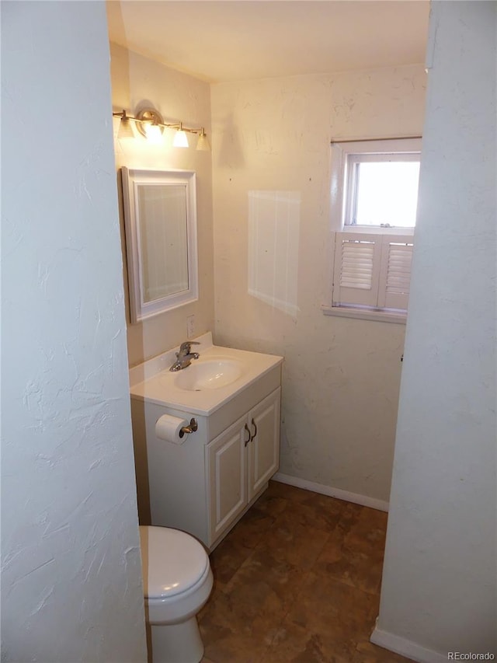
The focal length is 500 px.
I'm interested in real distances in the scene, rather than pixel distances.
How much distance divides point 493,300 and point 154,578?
1.46 meters

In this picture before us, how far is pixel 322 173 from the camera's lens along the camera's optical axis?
257cm

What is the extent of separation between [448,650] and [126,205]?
2.17 meters

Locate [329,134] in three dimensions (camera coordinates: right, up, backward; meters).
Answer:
(0.40, 0.98, -2.51)

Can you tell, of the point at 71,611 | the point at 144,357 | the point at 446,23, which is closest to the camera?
the point at 71,611

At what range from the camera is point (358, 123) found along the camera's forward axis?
2439 mm

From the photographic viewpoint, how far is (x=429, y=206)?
150 centimetres

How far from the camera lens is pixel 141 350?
2.46 m

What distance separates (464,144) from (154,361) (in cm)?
168

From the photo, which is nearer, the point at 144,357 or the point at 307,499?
the point at 144,357

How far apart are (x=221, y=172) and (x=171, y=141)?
440mm

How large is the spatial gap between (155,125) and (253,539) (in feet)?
6.80

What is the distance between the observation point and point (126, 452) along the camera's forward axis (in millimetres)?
1170

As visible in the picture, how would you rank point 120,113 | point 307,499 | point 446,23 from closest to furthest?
point 446,23, point 120,113, point 307,499

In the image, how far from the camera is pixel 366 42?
6.45 feet

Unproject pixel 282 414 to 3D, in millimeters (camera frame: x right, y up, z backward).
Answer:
(201, -494, -2990)

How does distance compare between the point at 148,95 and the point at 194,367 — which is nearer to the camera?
the point at 148,95

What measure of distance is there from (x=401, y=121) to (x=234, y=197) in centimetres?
95

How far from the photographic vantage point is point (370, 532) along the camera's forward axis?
2.66 m

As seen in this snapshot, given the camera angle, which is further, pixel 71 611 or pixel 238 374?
pixel 238 374

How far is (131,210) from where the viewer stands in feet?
7.38

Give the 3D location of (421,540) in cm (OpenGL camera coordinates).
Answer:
(62, -74, -179)

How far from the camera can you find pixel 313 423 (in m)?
2.91
